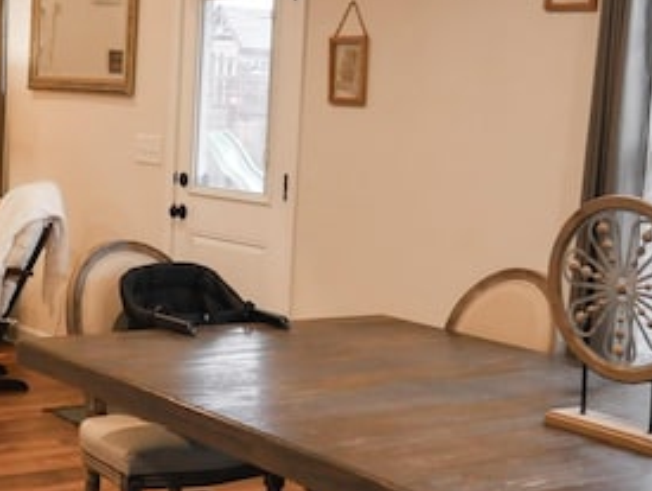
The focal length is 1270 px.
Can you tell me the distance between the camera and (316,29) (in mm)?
4849

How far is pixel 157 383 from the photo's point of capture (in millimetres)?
2642

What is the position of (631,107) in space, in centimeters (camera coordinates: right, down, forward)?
(86, -39, 369)

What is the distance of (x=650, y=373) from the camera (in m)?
2.41

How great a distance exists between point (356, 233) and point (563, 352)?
1.29m

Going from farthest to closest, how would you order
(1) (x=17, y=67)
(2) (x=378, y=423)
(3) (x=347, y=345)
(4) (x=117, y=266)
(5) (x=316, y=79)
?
(1) (x=17, y=67)
(5) (x=316, y=79)
(4) (x=117, y=266)
(3) (x=347, y=345)
(2) (x=378, y=423)

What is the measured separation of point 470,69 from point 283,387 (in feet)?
6.21

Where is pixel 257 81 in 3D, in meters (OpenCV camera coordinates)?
(-0.28, -0.67, 5.16)

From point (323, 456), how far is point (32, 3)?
4641mm

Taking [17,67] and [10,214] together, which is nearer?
[10,214]

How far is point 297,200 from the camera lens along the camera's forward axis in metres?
4.97

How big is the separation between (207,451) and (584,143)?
1.50m

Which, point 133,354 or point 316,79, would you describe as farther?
point 316,79

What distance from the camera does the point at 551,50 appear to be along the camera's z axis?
4019 mm

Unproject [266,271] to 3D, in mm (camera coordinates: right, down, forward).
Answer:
(-241, 104, 5131)

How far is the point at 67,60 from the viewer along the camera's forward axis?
6149 mm

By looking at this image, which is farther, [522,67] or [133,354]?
[522,67]

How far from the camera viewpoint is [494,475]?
2179mm

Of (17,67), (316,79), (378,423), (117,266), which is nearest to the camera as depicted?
(378,423)

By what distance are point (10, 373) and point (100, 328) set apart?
2328 millimetres

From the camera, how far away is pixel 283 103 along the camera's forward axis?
16.4ft

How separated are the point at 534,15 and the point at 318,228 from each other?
4.10ft

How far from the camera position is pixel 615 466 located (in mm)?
2299
